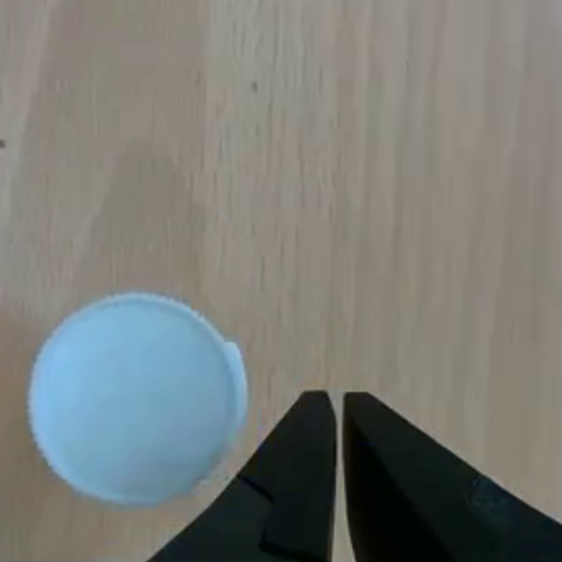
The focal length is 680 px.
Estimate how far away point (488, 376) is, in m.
0.15
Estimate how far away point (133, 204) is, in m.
0.14
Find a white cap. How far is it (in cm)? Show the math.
Location: (135, 397)
Edges: (42, 353), (232, 447)
Size in the image = sqrt((232 - 42)^2 + (447 - 353)^2) = 212 px
True size ≈ 2.5 cm
Depth = focal length * true size / size in the image = 680 * 2.5 / 212 = 8.0 cm
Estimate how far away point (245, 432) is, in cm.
14.4
